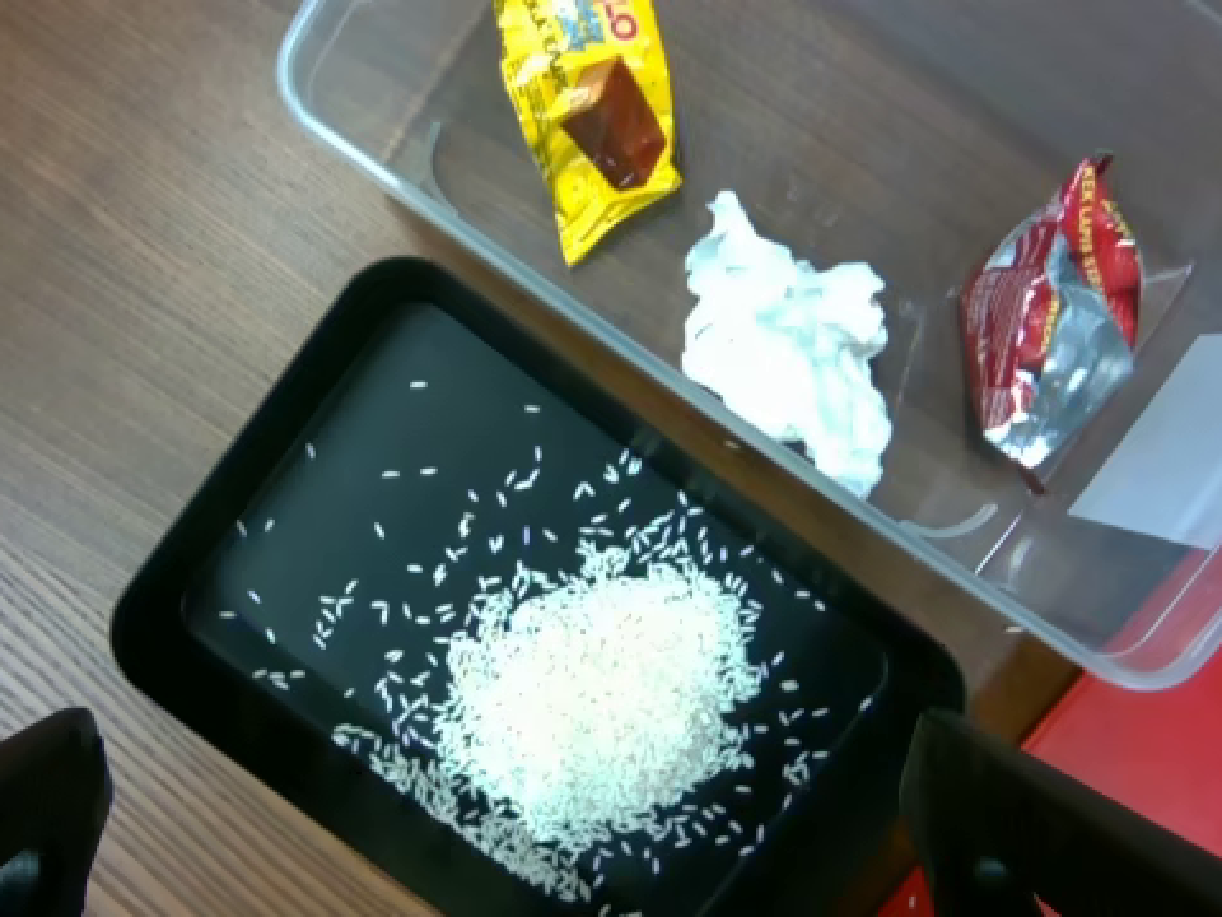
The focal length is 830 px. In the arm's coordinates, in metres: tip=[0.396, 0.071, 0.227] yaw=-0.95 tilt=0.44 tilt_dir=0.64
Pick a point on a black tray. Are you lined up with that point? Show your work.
Black tray: pixel (418, 385)
Going straight down, the gripper lands at: (515, 535)
Offset right in the image ~ -0.040 m
Offset up in the image ~ 0.059 m
Image right, in the arm's axes = (cos(yaw), sin(yaw)) = (cos(-0.95), sin(-0.95)) = (0.582, -0.813)
Image up, in the arm's axes = (-sin(yaw), cos(yaw)) = (0.813, 0.582)
Move = offset right * image right + offset up * image up = -0.040 * (0.582, -0.813) + 0.059 * (0.813, 0.582) = (0.025, 0.067) m
Target = tip + move = (0.396, 0.071) + (0.025, 0.067) = (0.421, 0.138) m
Length of the move = sqrt(0.025**2 + 0.067**2) = 0.072 m
Lined up (within 0.02 m)? 0.072 >= 0.02, so no
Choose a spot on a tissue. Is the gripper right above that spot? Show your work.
Tissue: pixel (785, 322)
Going straight down, the gripper lands at: (515, 535)
Offset right in the image ~ 0.096 m
Offset up in the image ~ 0.080 m
Image right, in the arm's axes = (cos(yaw), sin(yaw)) = (cos(-0.95), sin(-0.95)) = (0.582, -0.813)
Image up, in the arm's axes = (-sin(yaw), cos(yaw)) = (0.813, 0.582)
Move = offset right * image right + offset up * image up = 0.096 * (0.582, -0.813) + 0.080 * (0.813, 0.582) = (0.121, -0.031) m
Target = tip + move = (0.396, 0.071) + (0.121, -0.031) = (0.517, 0.040) m
Length of the move = sqrt(0.121**2 + (-0.031)**2) = 0.125 m
Lined up (within 0.02 m)? 0.125 >= 0.02, so no
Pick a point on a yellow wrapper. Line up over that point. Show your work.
Yellow wrapper: pixel (581, 52)
Going straight down, the gripper lands at: (515, 535)
Offset right in the image ~ 0.020 m
Offset up in the image ~ 0.166 m
Image right, in the arm's axes = (cos(yaw), sin(yaw)) = (cos(-0.95), sin(-0.95)) = (0.582, -0.813)
Image up, in the arm's axes = (-sin(yaw), cos(yaw)) = (0.813, 0.582)
Move = offset right * image right + offset up * image up = 0.020 * (0.582, -0.813) + 0.166 * (0.813, 0.582) = (0.147, 0.080) m
Target = tip + move = (0.396, 0.071) + (0.147, 0.080) = (0.543, 0.151) m
Length of the move = sqrt(0.147**2 + 0.080**2) = 0.167 m
Lined up to begin with (within 0.02 m)? 0.167 >= 0.02, so no
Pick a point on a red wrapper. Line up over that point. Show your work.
Red wrapper: pixel (1052, 294)
Going straight down, the gripper lands at: (515, 535)
Offset right in the image ~ 0.181 m
Offset up in the image ~ 0.090 m
Image right, in the arm's axes = (cos(yaw), sin(yaw)) = (cos(-0.95), sin(-0.95)) = (0.582, -0.813)
Image up, in the arm's axes = (-sin(yaw), cos(yaw)) = (0.813, 0.582)
Move = offset right * image right + offset up * image up = 0.181 * (0.582, -0.813) + 0.090 * (0.813, 0.582) = (0.179, -0.095) m
Target = tip + move = (0.396, 0.071) + (0.179, -0.095) = (0.575, -0.024) m
Length of the move = sqrt(0.179**2 + (-0.095)**2) = 0.203 m
Lined up to begin with (within 0.02 m)? 0.203 >= 0.02, so no
